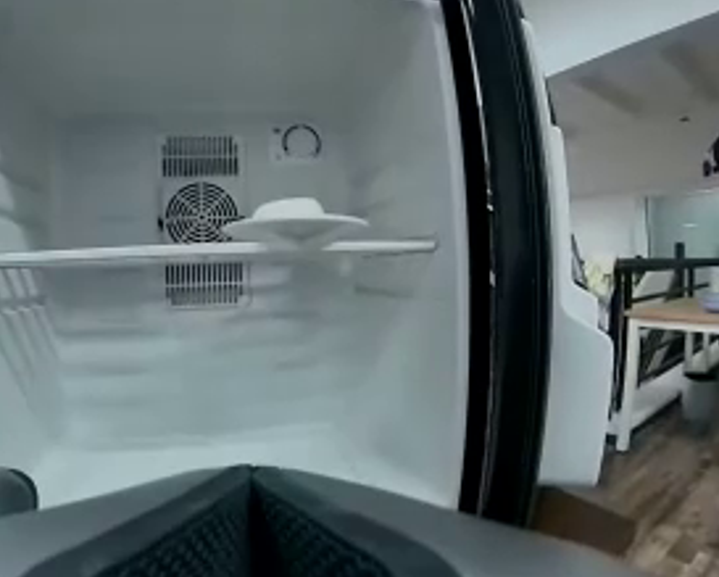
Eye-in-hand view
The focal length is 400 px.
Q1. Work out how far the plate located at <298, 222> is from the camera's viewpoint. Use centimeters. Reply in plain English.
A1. Seen from the camera, the plate located at <298, 222> lies at a depth of 26.7 centimeters.

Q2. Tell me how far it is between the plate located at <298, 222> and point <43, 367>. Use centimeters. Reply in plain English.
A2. The distance separating the plate located at <298, 222> and point <43, 367> is roughly 30.5 centimeters.

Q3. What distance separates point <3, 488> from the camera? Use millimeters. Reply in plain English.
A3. The depth of point <3, 488> is 86 millimeters.

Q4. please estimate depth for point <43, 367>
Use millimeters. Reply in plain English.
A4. From the viewpoint of this photo, point <43, 367> is 315 millimeters away.

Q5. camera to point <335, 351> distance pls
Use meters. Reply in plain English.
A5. The camera sees point <335, 351> at a depth of 0.483 meters.

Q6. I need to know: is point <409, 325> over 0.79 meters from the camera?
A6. no

